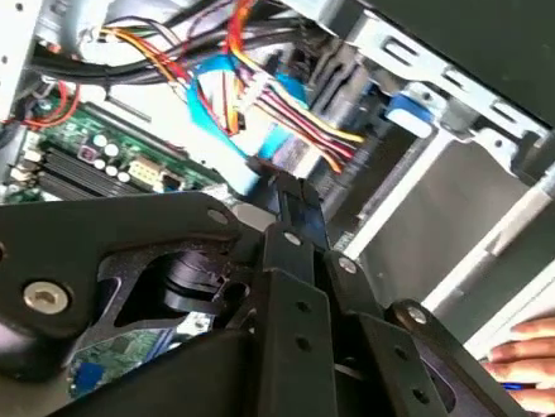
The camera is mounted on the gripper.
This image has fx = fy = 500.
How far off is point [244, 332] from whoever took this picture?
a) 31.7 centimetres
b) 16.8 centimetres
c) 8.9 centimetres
c)

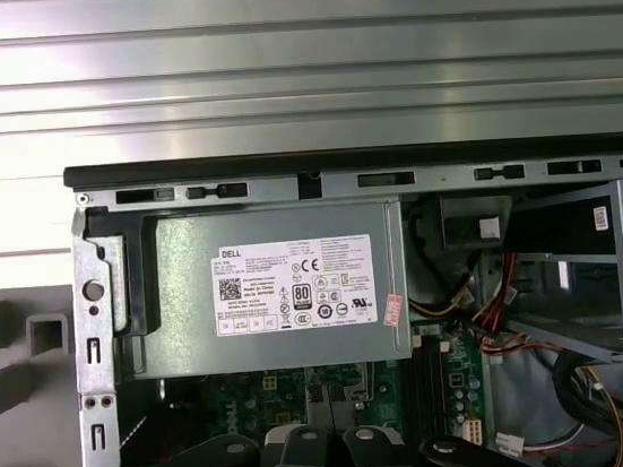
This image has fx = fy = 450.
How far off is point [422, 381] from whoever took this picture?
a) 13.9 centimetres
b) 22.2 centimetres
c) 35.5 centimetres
c)

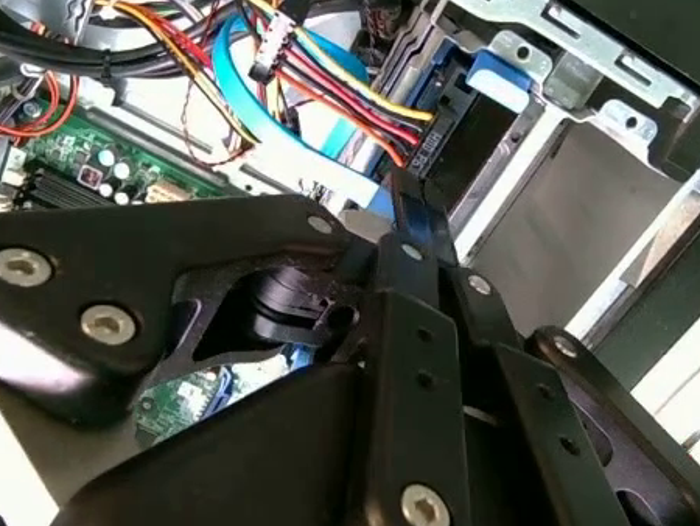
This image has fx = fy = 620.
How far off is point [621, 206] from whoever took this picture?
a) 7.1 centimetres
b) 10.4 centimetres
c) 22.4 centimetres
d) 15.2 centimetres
c)

